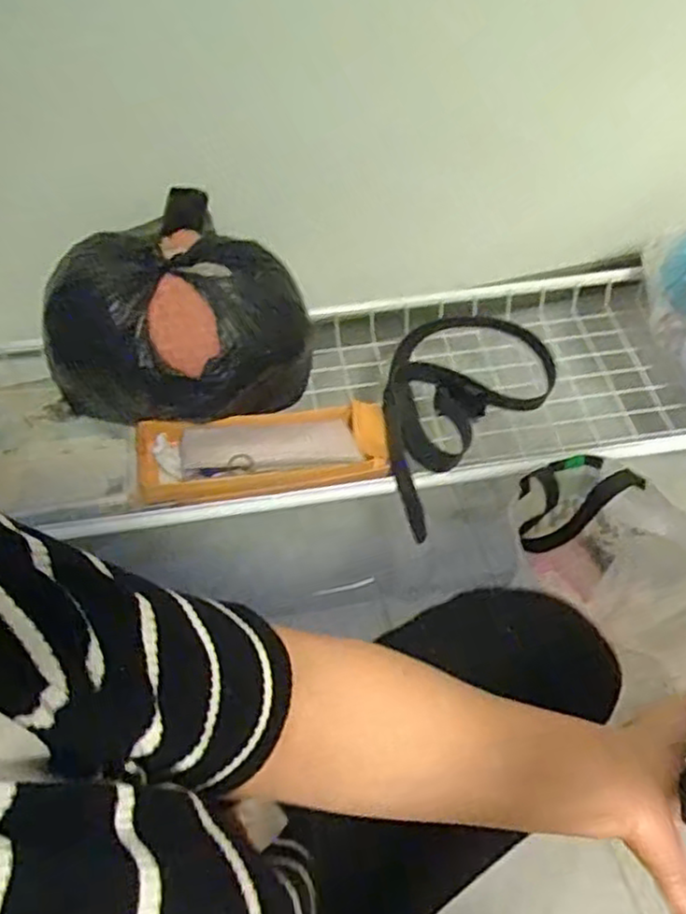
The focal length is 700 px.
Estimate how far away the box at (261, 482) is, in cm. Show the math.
Endpoints: (136, 466), (386, 442)
Actual size ≈ 29.4 cm
Apparent size = √((386 − 136)² + (466 − 442)²) = 251 px
Distance = focal length × actual size ÷ apparent size = 700 × 29.4 ÷ 251 = 82.0 cm
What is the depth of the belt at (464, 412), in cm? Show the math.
Endpoints: (547, 347), (404, 512)
Actual size ≈ 27.8 cm
Apparent size = √((547 − 404)² + (512 − 347)²) = 218 px
Distance = focal length × actual size ÷ apparent size = 700 × 27.8 ÷ 218 = 89.3 cm
